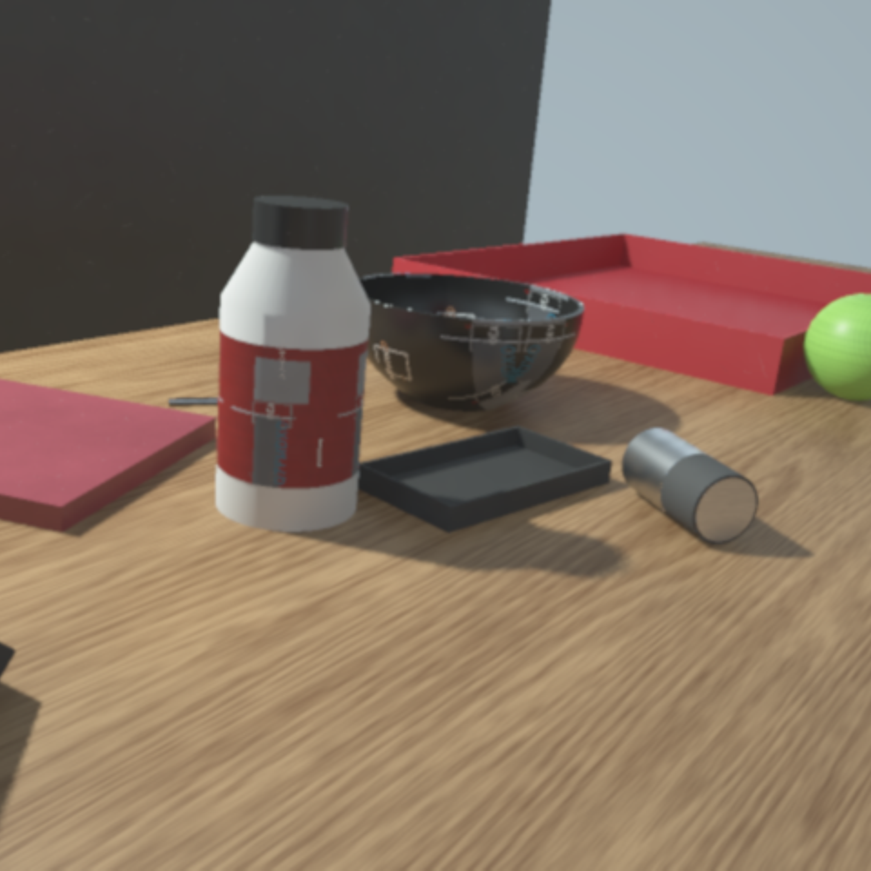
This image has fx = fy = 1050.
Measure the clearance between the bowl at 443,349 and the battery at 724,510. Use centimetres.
8
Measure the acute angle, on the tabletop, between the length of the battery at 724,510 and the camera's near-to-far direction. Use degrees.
21
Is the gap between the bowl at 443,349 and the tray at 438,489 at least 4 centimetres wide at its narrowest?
no
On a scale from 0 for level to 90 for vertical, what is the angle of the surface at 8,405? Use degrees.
0
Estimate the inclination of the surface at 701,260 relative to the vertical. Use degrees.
0
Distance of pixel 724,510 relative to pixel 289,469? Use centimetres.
15
